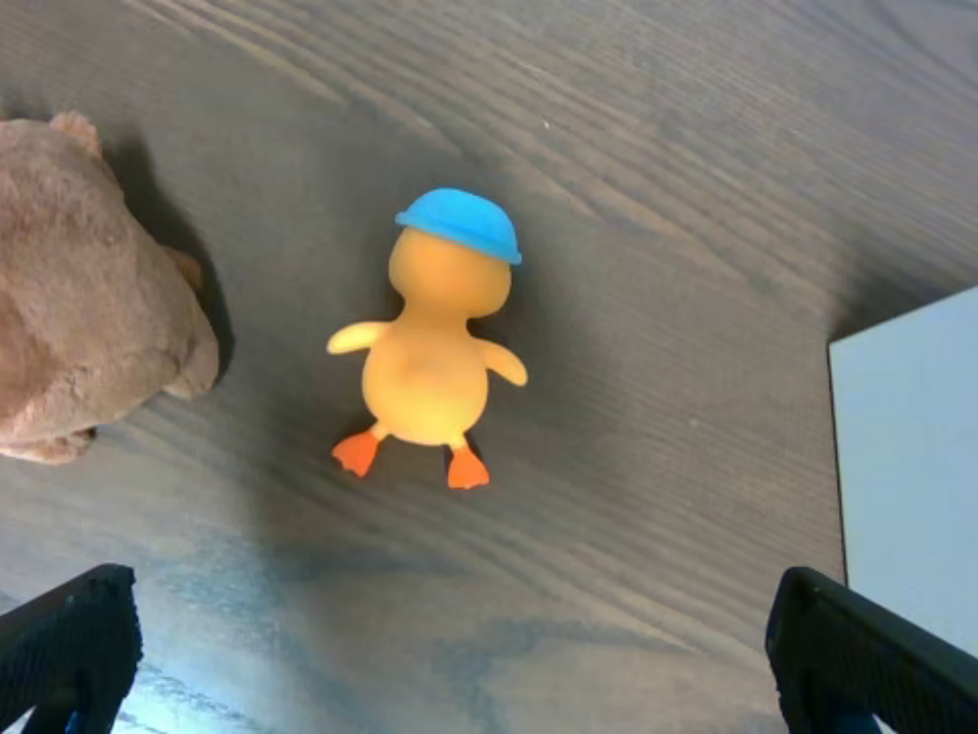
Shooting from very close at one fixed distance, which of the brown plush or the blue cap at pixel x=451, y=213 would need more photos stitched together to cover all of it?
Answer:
the brown plush
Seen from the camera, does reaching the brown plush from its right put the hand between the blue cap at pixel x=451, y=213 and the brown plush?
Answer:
yes
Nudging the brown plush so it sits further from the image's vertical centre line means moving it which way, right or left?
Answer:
left
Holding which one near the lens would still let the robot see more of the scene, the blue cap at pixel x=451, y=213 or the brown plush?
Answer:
the blue cap
